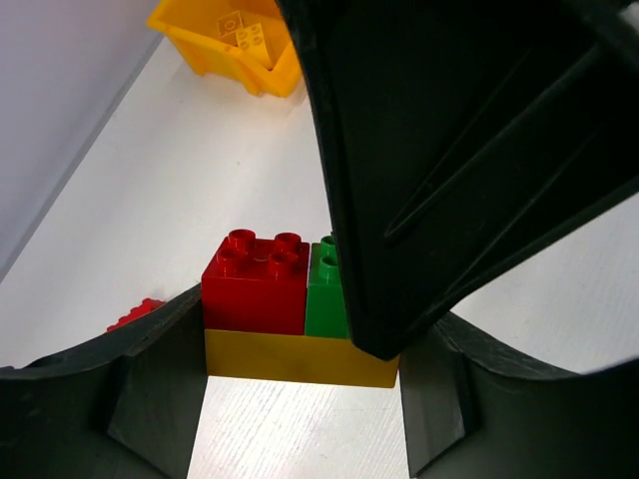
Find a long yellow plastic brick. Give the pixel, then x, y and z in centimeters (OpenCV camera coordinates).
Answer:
(301, 357), at (-0.5, 3.7, 12.7)

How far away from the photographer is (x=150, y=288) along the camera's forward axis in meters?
0.435

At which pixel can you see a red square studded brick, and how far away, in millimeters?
[255,280], 118 millimeters

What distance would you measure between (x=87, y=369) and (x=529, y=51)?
3.59 inches

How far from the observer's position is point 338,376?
5.11 inches

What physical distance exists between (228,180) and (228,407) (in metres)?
0.243

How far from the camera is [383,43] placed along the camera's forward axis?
0.062m

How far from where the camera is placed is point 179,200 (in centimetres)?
45.7

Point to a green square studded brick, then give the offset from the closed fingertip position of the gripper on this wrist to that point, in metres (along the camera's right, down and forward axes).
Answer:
(324, 293), offset (0.008, -0.002, -0.032)

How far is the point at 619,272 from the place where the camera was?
32.3cm

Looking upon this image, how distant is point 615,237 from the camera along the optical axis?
1.085 ft

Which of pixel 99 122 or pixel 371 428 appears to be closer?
pixel 371 428

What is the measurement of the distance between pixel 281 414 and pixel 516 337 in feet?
0.723

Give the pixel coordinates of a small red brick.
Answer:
(141, 312)

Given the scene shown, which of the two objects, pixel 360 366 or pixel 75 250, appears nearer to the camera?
pixel 360 366

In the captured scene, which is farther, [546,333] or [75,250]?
[75,250]

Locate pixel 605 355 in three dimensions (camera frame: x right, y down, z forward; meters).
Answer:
(0.233, 0.089, 0.310)

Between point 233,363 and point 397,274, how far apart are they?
0.070 m

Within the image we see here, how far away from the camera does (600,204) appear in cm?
6.7

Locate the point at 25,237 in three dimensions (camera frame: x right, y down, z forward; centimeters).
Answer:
(-39.3, -1.2, 52.3)

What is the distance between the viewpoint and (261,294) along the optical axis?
0.119 m
